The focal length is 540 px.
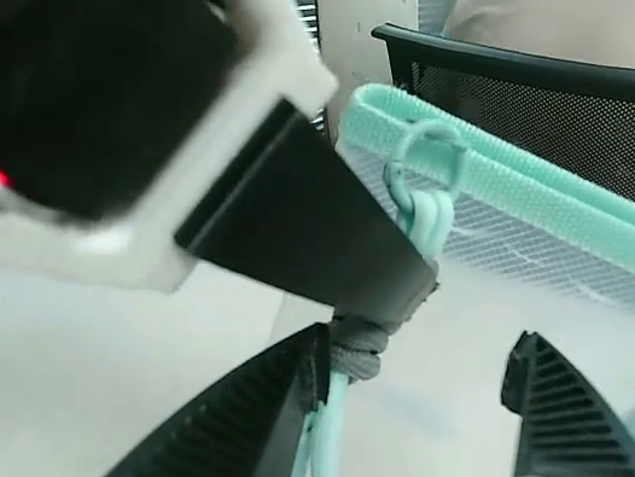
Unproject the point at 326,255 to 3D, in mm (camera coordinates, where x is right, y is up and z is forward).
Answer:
(1, -3, 86)

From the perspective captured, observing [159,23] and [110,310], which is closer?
[159,23]

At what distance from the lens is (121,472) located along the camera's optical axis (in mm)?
84

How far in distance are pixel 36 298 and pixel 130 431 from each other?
17.4 cm

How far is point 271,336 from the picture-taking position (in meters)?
0.407

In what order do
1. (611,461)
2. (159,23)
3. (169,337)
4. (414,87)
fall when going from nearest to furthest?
(159,23) < (611,461) < (169,337) < (414,87)

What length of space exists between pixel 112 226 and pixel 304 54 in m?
0.030

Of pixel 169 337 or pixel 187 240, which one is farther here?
pixel 169 337

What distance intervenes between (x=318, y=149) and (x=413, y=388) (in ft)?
1.049

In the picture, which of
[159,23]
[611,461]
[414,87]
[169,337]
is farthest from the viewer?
[414,87]

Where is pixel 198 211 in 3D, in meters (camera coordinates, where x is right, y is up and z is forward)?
(-0.014, 0.003, 0.066)

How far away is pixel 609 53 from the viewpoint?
21.58 inches

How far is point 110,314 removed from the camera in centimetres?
43.3

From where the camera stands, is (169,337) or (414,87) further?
(414,87)

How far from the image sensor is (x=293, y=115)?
0.223 feet

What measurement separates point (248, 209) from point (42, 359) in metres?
0.380

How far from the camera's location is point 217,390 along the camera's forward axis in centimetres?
10.5

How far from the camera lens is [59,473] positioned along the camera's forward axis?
31.1 centimetres

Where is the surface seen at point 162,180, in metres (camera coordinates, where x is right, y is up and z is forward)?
(-0.018, 0.007, 0.064)

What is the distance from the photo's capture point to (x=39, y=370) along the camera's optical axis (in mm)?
381

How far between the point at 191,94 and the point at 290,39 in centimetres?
1.4

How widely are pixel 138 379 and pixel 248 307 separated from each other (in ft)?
0.327

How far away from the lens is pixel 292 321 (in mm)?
422
